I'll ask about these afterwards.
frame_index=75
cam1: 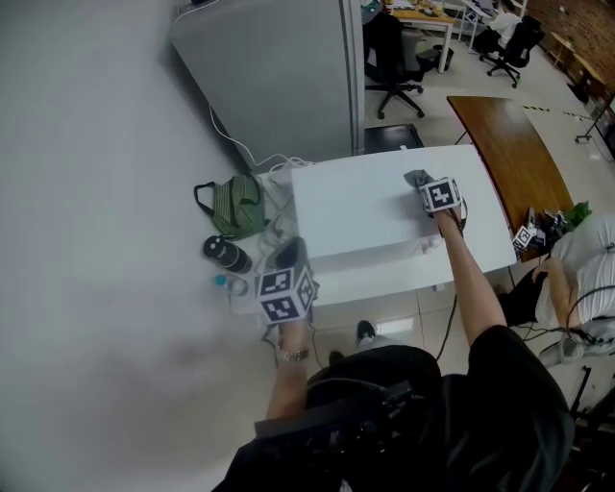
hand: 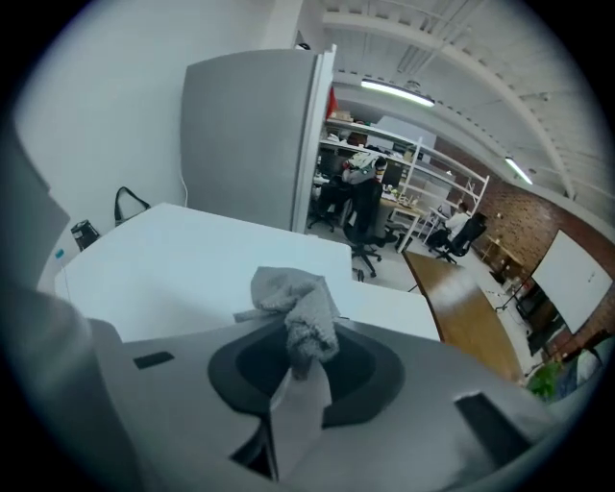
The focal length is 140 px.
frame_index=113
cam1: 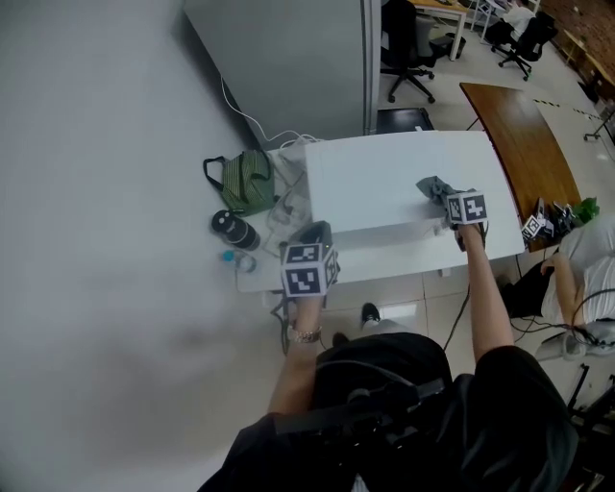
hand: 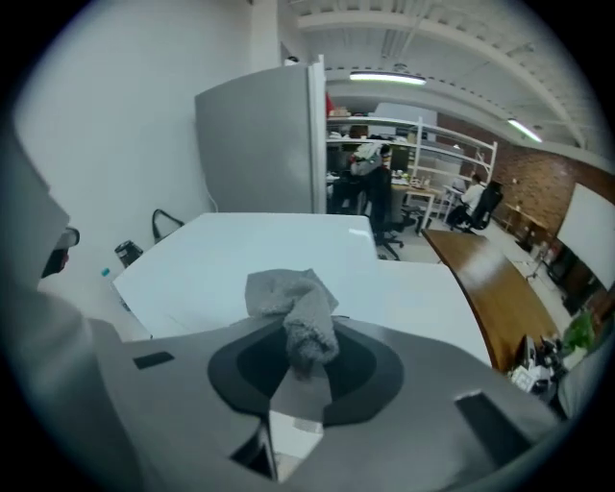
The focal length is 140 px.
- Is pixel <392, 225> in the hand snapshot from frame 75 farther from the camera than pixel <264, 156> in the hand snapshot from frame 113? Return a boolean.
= True
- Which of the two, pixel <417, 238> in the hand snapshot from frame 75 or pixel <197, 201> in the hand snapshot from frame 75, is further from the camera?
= pixel <417, 238> in the hand snapshot from frame 75
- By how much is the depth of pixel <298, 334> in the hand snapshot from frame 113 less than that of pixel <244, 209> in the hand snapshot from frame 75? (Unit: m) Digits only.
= 0.52
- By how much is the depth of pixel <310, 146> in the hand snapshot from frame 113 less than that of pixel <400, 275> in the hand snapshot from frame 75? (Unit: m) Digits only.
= 1.43
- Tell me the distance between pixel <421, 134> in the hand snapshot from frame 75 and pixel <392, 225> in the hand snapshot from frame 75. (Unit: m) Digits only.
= 2.93
